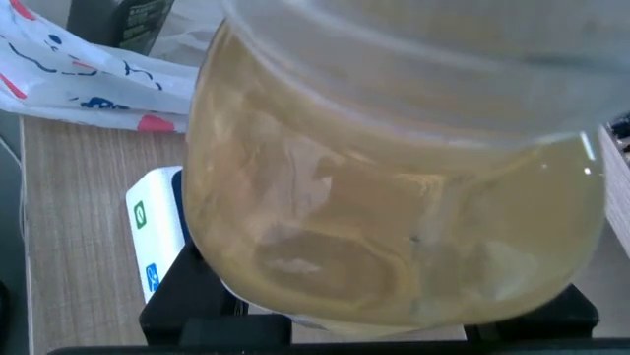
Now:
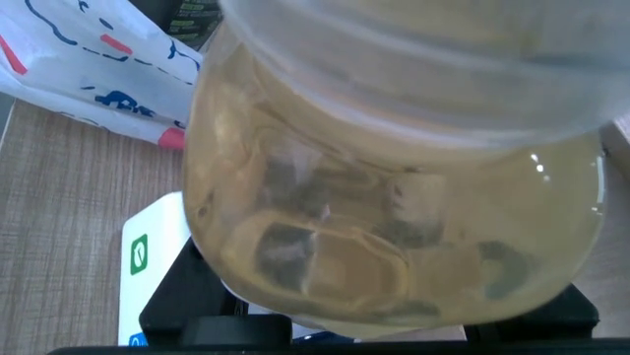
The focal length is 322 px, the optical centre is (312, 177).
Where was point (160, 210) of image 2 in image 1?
[151, 181]
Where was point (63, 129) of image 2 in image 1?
[64, 131]
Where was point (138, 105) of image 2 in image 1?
[114, 104]
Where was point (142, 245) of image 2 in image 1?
[140, 208]
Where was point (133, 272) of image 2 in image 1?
[139, 227]
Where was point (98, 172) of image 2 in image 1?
[98, 158]
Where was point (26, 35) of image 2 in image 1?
[18, 71]
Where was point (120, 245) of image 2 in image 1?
[126, 209]
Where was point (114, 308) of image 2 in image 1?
[132, 252]
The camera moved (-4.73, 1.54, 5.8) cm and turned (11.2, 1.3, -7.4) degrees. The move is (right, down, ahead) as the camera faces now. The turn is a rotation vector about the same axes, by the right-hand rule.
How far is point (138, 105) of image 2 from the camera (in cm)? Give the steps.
Match in image 1: (114, 104)
Lens distortion: small
Without the rotation = (114, 104) rotated by (-11.2, -1.3, 7.4) degrees = (117, 143)
Shift in y = 143 − 105 = 38 px
Pixels from centre = 143 − 177 = -34 px
Depth = (focal length × move down − pixels from centre × move ahead) ÷ shift = (322 × 1.54 − (-34) × 5.8) ÷ 38 = (495.88 − (-197.2)) ÷ 38 = 693.08 ÷ 38 = 18.2 cm
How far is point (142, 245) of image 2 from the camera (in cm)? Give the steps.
Match in image 1: (140, 208)
Lens distortion: small
Without the rotation = (140, 208) rotated by (-11.2, -1.3, 7.4) degrees = (118, 250)
Shift in x = 118 − 142 = -24 px
Pixels from centre = 118 − 312 = -194 px
Depth = (focal length × move right − pixels from centre × move ahead) ÷ shift = (322 × (-4.73) − (-194) × 5.8) ÷ (-24) = (-1523.06 − (-1125.2)) ÷ (-24) = -397.86 ÷ (-24) = 16.6 cm
